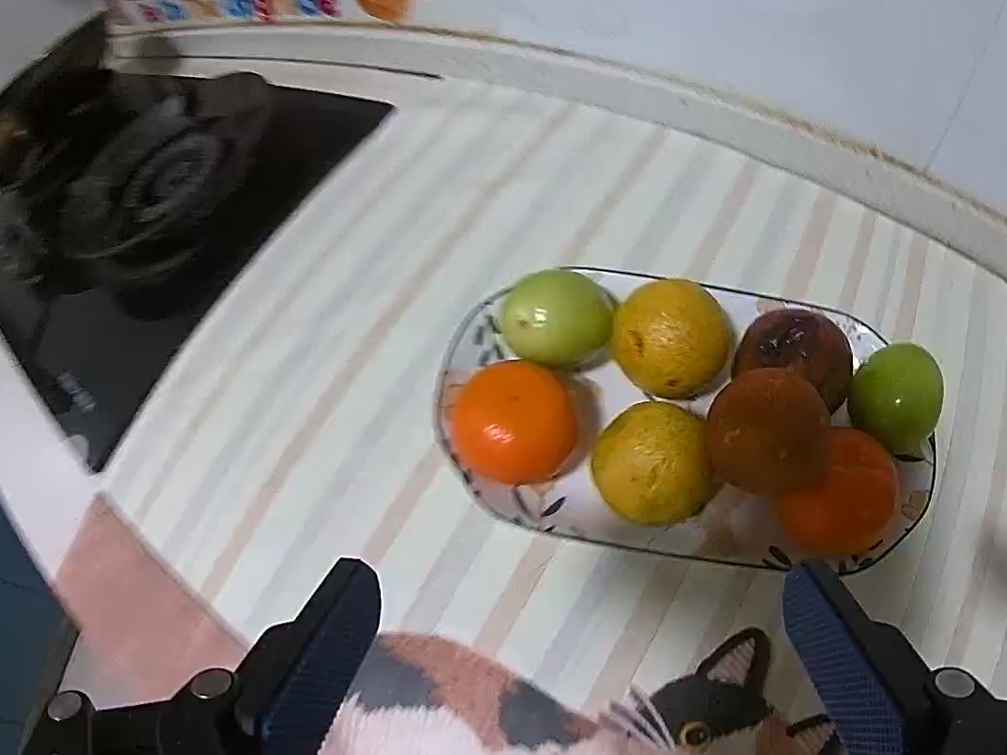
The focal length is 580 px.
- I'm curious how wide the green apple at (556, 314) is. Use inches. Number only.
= 2.3
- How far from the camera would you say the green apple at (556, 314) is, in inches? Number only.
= 11.3
